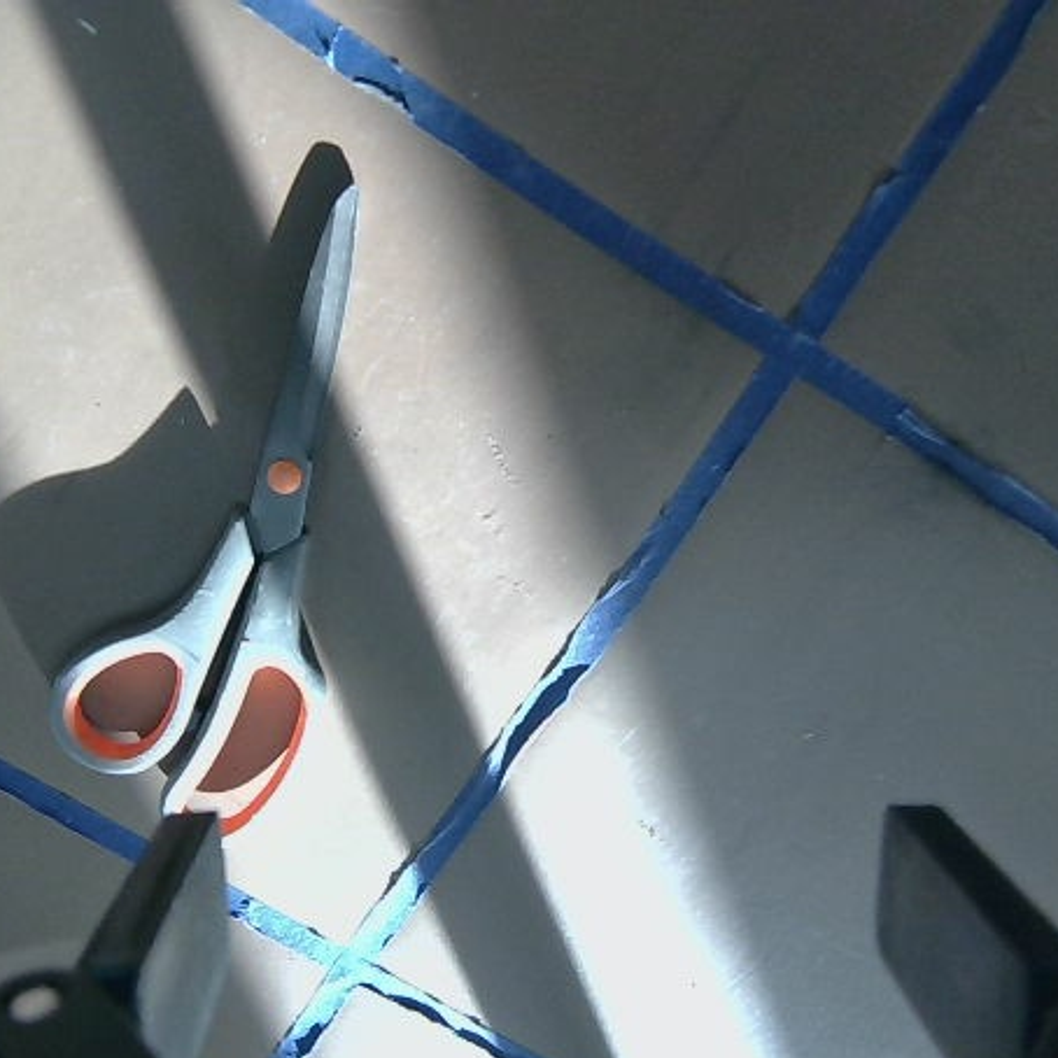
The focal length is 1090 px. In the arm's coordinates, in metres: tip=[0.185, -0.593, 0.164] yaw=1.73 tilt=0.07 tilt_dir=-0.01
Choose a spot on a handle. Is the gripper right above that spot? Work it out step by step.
Handle: pixel (124, 697)
Where the gripper would land: (532, 535)
Error right in the image ~ -0.123 m
Error up in the image ~ -0.047 m
Image right, in the arm's axes = (cos(yaw), sin(yaw)) = (cos(1.73), sin(1.73)) = (-0.159, 0.987)
Image up, in the arm's axes = (-sin(yaw), cos(yaw)) = (-0.987, -0.159)
Move = error right * image right + error up * image up = -0.123 * (-0.159, 0.987) + (-0.047) * (-0.987, -0.159) = (0.066, -0.114) m
New position = tip + move = (0.185, -0.593) + (0.066, -0.114) = (0.251, -0.707) m
Distance to move = sqrt(0.066**2 + (-0.114)**2) = 0.132 m
Lined up (within 0.02 m)? 0.132 >= 0.02, so no
